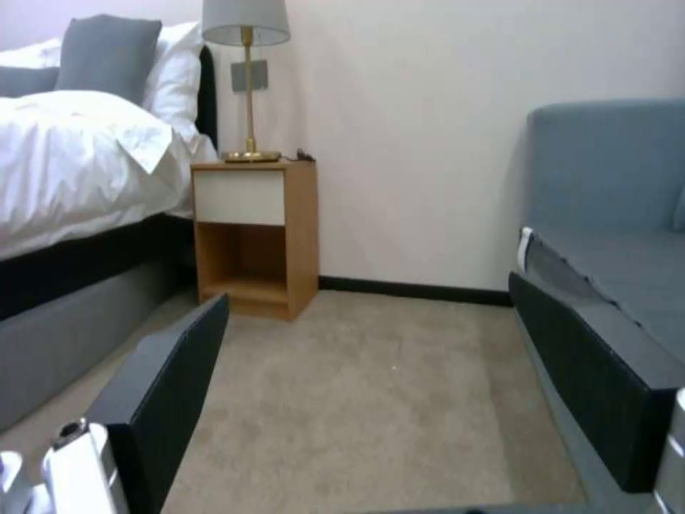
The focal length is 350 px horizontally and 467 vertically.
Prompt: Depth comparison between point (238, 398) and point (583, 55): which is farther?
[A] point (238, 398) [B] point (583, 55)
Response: B

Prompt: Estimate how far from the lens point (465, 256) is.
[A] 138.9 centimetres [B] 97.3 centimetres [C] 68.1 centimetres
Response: A

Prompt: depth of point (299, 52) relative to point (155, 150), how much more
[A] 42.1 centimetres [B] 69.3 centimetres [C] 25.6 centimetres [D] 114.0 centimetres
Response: A

